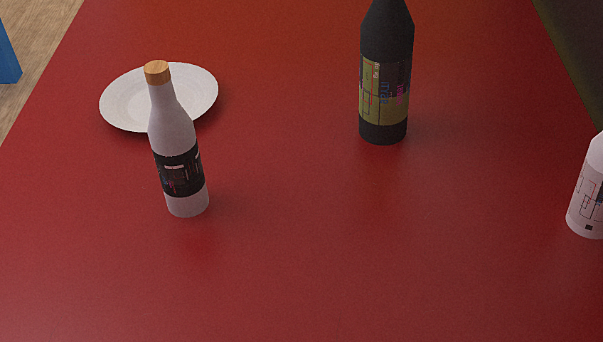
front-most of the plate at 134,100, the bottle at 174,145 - the bottle
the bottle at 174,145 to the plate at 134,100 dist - 0.336 meters
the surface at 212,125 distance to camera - 1.045 meters
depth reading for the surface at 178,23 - 1.298 meters
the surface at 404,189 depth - 0.912 meters
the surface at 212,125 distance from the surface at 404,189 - 0.340 meters
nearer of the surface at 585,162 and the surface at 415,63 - the surface at 585,162
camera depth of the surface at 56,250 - 0.859 meters
